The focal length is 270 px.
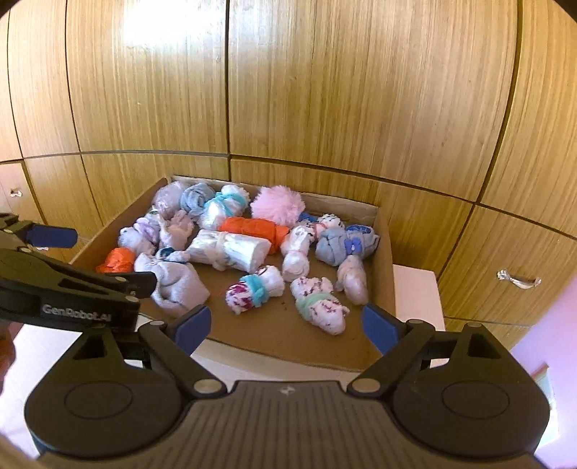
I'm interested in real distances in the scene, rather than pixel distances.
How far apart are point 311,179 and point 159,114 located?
20.8cm

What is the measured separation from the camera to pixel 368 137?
25.2 cm

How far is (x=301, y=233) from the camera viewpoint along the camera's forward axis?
10.19 inches

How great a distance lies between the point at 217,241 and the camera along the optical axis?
0.24 meters

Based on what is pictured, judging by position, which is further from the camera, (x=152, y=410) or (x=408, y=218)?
(x=408, y=218)

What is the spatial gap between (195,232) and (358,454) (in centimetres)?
27.9

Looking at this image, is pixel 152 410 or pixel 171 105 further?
pixel 171 105

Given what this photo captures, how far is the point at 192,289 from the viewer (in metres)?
0.20

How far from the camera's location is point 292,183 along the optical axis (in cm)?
30.7

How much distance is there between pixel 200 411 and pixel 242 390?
11 millimetres

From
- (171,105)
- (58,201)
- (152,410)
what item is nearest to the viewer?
(152,410)

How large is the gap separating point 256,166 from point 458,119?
228 mm

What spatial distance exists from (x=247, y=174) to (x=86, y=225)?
0.43 meters

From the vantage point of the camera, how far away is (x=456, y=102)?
0.20 metres

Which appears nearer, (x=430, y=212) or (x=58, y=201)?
(x=430, y=212)

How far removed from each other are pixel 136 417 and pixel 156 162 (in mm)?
358

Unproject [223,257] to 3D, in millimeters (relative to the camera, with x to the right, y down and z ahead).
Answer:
(-60, 13, 235)

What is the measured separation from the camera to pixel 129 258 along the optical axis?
0.22 meters

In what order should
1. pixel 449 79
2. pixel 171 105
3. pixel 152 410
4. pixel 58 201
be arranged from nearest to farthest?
pixel 152 410
pixel 449 79
pixel 171 105
pixel 58 201

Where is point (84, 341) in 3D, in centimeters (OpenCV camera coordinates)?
(-6.5, 3.1, 6.3)

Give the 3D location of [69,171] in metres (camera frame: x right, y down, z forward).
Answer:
(-0.432, -0.138, 0.385)

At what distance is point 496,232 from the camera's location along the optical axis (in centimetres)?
27.0

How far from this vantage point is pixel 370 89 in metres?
0.22
